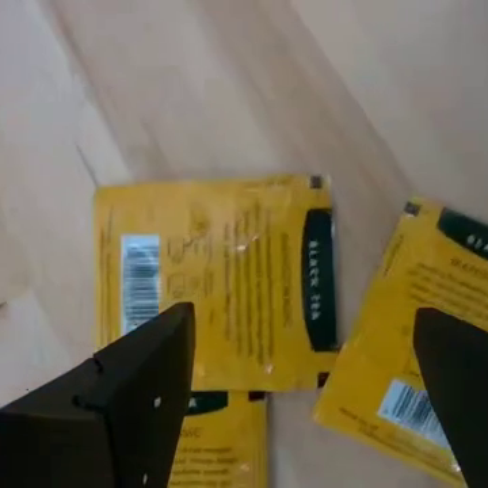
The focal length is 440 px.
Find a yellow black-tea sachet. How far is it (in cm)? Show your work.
Position in the image: (217, 282)
Endpoints: (97, 287), (334, 282)
Size in the image = sqrt((334 - 97)**2 + (287 - 282)**2) = 237 px
Real size ~ 7.5 cm
Depth = focal length * real size / size in the image = 440 * 7.5 / 237 = 13.9 cm
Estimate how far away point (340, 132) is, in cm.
14.1
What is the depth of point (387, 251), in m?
0.137
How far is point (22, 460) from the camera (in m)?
0.042
